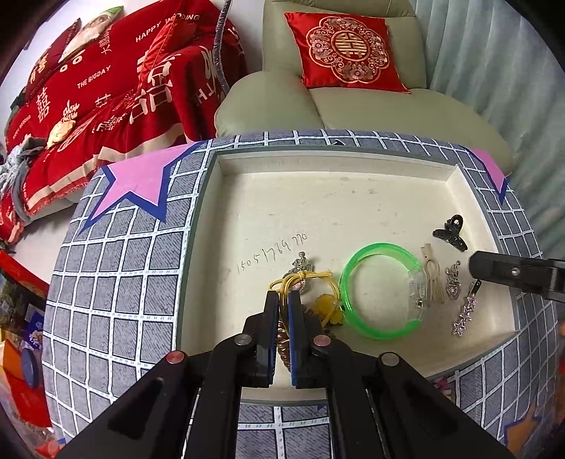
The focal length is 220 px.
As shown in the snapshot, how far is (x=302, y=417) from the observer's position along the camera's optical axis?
11.9cm

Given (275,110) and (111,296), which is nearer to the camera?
(111,296)

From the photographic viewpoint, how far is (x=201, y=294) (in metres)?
0.154

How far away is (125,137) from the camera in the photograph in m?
0.542

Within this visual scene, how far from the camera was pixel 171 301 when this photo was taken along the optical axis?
0.534ft

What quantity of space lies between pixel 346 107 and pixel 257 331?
2.044 ft

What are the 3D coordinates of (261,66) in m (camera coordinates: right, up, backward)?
(-0.136, 0.998, -0.944)

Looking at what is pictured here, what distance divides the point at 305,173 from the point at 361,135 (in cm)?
12.2

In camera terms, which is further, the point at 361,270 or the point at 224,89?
the point at 224,89

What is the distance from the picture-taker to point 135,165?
258mm

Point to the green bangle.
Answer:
(378, 290)

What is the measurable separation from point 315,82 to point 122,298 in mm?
782

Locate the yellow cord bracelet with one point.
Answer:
(310, 278)

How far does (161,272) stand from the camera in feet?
0.576

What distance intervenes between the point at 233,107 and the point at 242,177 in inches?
12.43

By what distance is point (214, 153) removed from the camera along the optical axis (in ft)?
0.648

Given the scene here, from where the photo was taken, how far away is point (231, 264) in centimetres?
17.5

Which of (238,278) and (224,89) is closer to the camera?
(238,278)

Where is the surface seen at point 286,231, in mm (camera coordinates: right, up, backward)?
(1, 9, -189)
